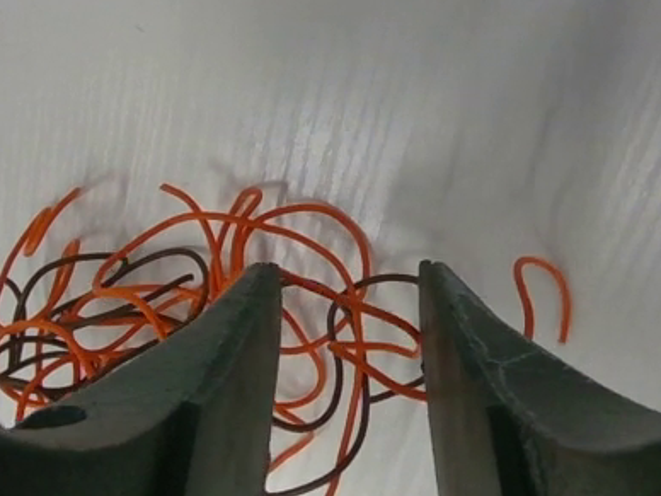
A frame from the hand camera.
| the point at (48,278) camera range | 23 cm |
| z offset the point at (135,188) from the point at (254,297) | 9 cm |
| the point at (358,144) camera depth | 19 cm |
